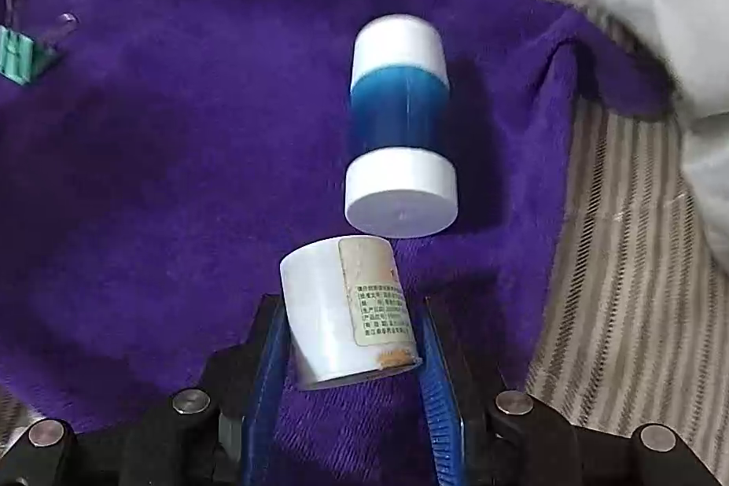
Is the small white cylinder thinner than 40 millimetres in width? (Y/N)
Y
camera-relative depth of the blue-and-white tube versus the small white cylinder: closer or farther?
farther
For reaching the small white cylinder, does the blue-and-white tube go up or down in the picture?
down
